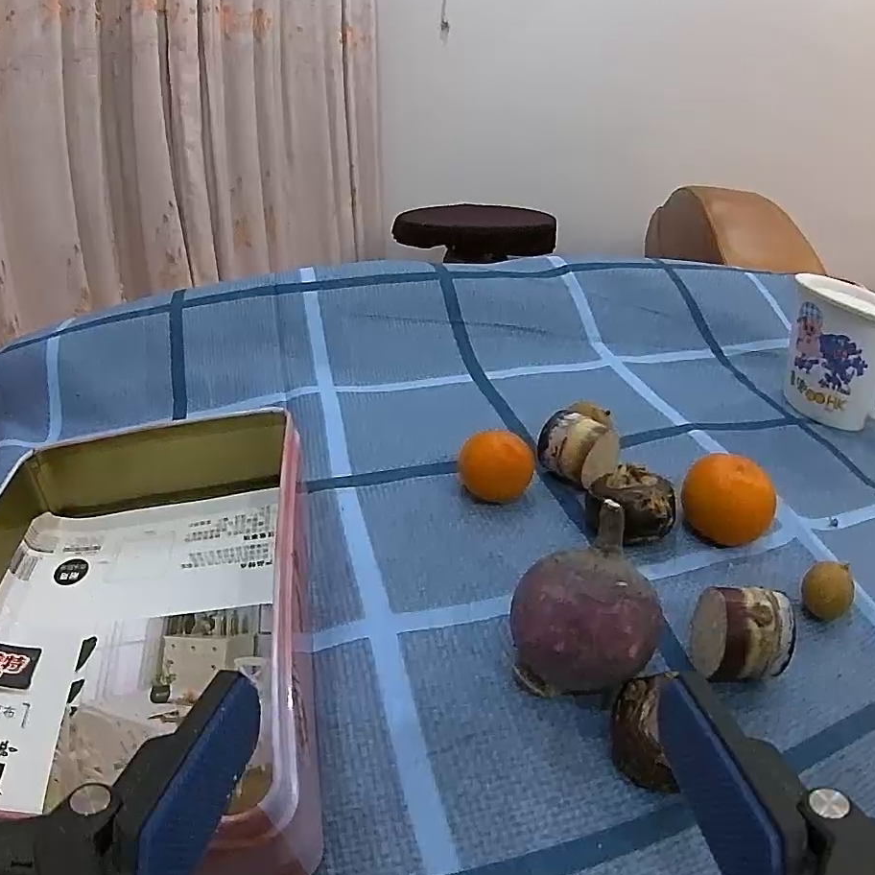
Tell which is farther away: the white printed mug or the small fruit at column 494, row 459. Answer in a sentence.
My answer is the white printed mug.
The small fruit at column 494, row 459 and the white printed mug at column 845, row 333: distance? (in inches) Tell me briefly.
11 inches or so.
